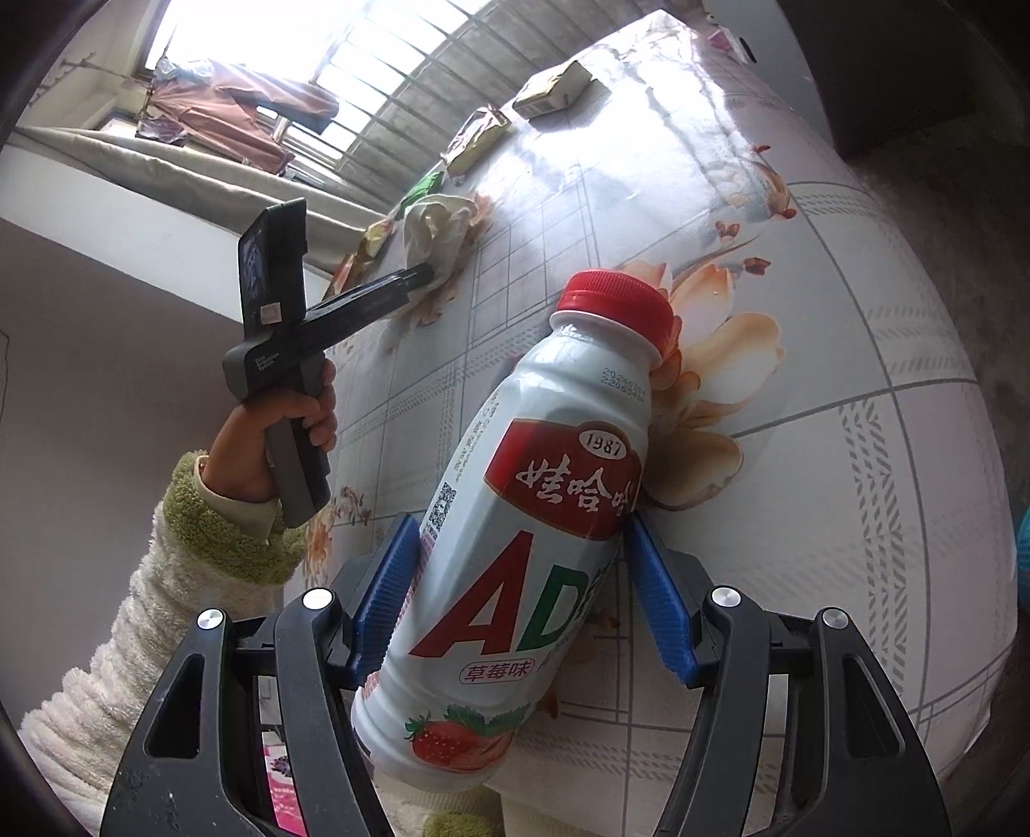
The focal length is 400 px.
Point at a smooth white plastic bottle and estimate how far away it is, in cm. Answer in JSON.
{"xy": [535, 535], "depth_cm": 9.2}
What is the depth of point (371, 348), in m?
0.35
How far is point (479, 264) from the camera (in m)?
0.25
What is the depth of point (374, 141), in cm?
164.0
